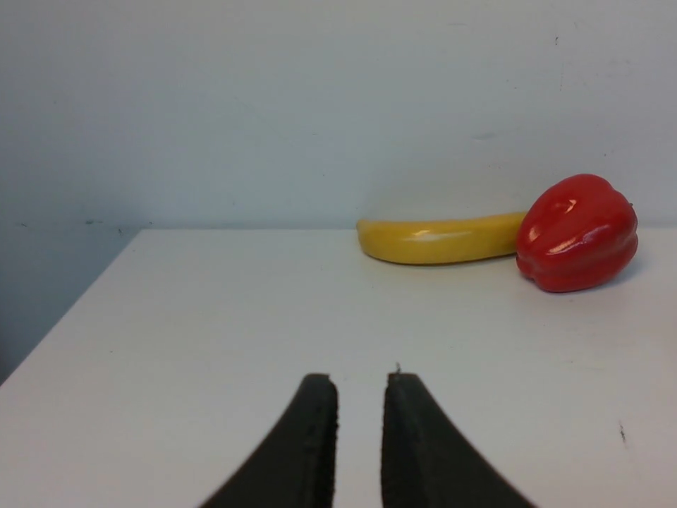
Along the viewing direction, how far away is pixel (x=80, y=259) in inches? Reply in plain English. Somewhere near 26.8 inches.
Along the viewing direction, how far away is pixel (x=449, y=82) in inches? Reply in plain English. Somewhere near 20.9 inches.
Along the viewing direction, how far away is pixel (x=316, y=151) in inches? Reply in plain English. Somewhere near 22.8 inches.
